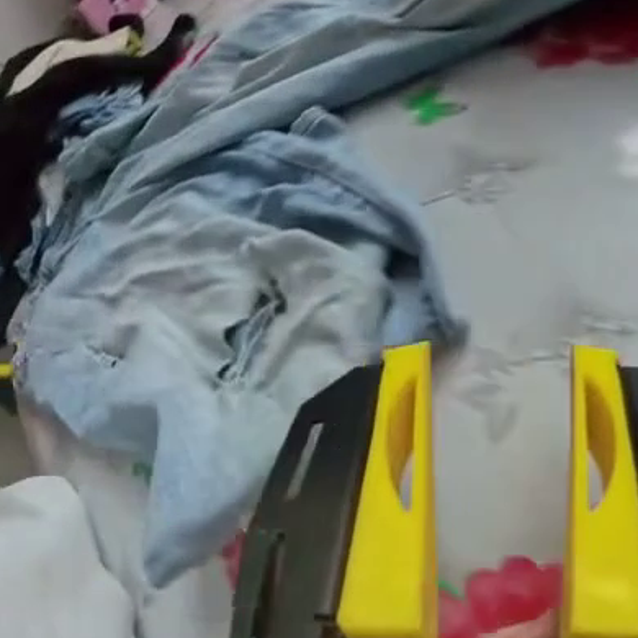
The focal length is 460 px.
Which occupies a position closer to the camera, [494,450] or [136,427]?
[494,450]

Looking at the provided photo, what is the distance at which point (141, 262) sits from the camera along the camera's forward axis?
0.381 meters

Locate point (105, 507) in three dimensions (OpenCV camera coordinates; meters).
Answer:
(-0.171, 0.135, 0.327)

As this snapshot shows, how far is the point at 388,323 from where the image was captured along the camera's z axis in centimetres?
21.2

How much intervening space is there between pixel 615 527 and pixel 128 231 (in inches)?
17.52

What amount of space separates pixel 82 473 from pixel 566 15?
503 millimetres

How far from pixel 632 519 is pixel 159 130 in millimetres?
518

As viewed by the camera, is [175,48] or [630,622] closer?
[630,622]

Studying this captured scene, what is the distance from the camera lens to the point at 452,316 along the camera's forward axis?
0.198 meters

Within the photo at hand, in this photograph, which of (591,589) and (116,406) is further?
(116,406)

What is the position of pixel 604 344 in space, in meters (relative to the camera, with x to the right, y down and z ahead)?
(0.112, 0.009, 0.158)

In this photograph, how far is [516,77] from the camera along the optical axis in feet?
0.806

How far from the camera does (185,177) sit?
394 millimetres

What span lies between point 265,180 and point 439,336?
17.9cm

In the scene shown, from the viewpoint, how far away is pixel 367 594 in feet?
0.203

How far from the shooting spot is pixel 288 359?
0.700 feet

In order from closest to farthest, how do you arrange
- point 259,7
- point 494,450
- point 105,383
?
1. point 494,450
2. point 105,383
3. point 259,7

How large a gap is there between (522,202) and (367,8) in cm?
31.0

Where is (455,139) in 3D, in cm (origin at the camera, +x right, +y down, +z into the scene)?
(7.4, -10.6, 25.2)

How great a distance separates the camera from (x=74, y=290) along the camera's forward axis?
426 mm

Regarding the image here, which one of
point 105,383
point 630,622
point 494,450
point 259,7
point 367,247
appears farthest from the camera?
point 259,7

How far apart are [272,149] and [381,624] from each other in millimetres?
309

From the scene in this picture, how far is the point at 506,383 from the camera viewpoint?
17.8 centimetres
